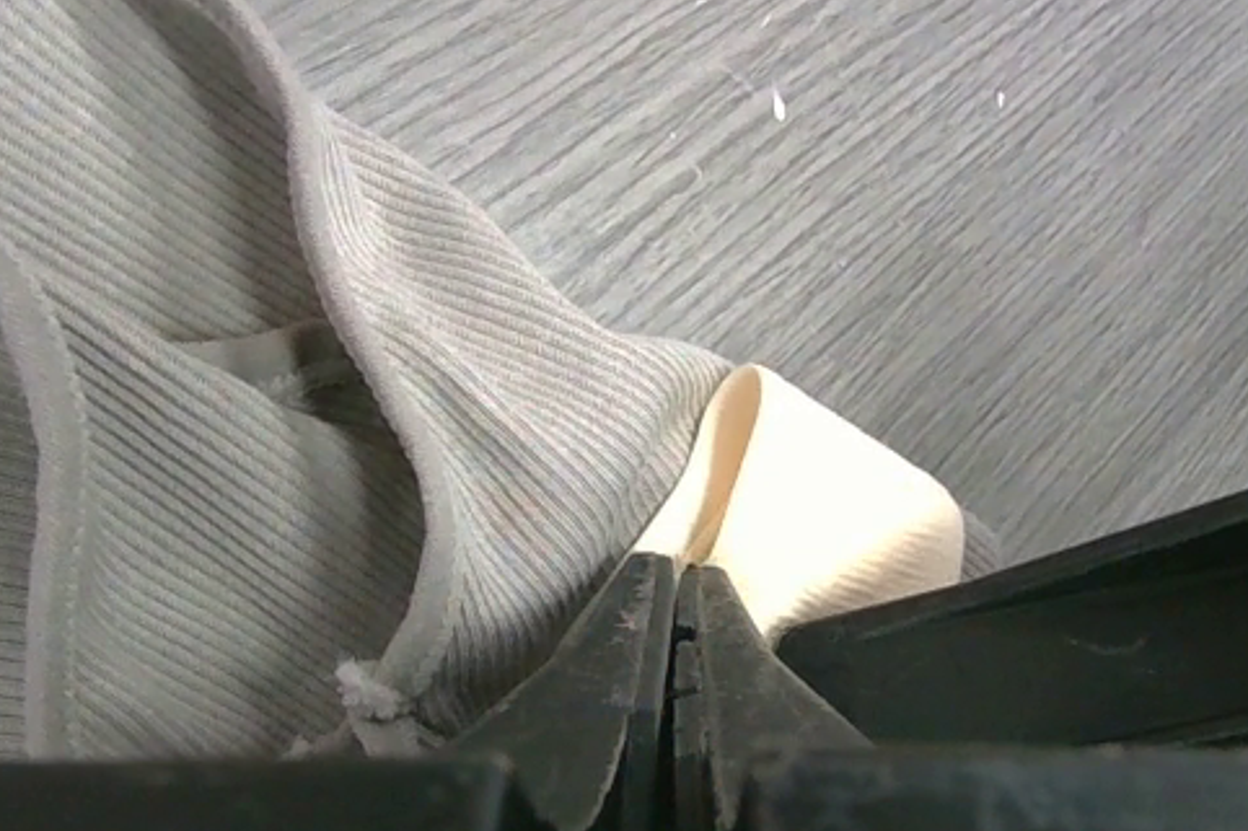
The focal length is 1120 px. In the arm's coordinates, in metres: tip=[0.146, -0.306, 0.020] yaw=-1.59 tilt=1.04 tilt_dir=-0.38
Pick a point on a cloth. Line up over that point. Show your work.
Cloth: at (125, 451)
Going straight down, the gripper lands at: (630, 587)
Error right in the picture ~ -0.065 m
Error up in the picture ~ 0.017 m
Picture right, in the arm's axes = (cos(yaw), sin(yaw)) = (cos(-1.59), sin(-1.59)) = (-0.019, -1.000)
Picture up, in the arm's axes = (-sin(yaw), cos(yaw)) = (1.000, -0.019)
Move = error right * picture right + error up * picture up = -0.065 * (-0.019, -1.000) + 0.017 * (1.000, -0.019) = (0.018, 0.065) m
Goal = tip + move = (0.146, -0.306) + (0.018, 0.065) = (0.164, -0.241) m
Distance to move = sqrt(0.018**2 + 0.065**2) = 0.067 m
Lined up before moving (within 0.02 m)? 0.067 >= 0.02, so no
